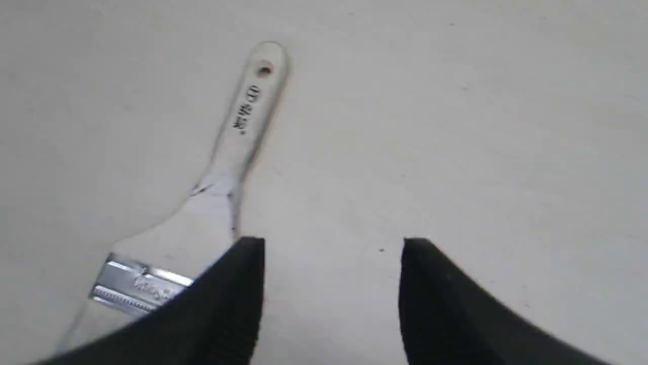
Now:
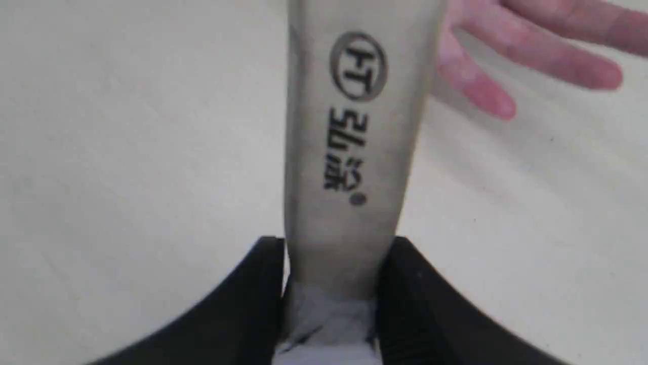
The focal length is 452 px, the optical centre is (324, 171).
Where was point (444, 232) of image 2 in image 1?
[380, 203]
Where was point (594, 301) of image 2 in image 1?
[532, 248]
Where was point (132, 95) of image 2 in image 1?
[67, 119]
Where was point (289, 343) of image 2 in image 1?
moved
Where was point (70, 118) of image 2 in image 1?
[8, 149]
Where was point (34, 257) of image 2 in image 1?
out of view
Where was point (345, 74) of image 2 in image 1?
moved
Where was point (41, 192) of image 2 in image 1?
out of view
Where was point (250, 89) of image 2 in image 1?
[179, 97]
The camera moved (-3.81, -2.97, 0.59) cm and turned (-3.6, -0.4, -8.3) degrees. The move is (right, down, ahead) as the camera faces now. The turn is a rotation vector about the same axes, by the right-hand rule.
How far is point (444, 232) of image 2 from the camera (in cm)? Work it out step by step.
Match in image 1: (380, 203)
Lens distortion: small
Corrected for the turn = (380, 203) rotated by (3.6, 0.4, 8.3) degrees = (380, 183)
Shift in x = 380 − 444 = -64 px
Pixels from centre = 380 − 324 = 56 px
Depth = (focal length × move right − pixels from centre × move ahead) ÷ shift = (452 × (-3.81) − 56 × 0.59) ÷ (-64) = (-1722.12 − 33.04) ÷ (-64) = -1755.16 ÷ (-64) = 27.4 cm
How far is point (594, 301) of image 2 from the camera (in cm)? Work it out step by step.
Match in image 1: (532, 248)
Lens distortion: small
Corrected for the turn = (532, 248) rotated by (3.6, 0.4, 8.3) degrees = (522, 248)
Shift in x = 522 − 594 = -72 px
Pixels from centre = 522 − 324 = 198 px
Depth = (focal length × move right − pixels from centre × move ahead) ÷ shift = (452 × (-3.81) − 198 × 0.59) ÷ (-72) = (-1722.12 − 116.82) ÷ (-72) = -1838.94 ÷ (-72) = 25.5 cm
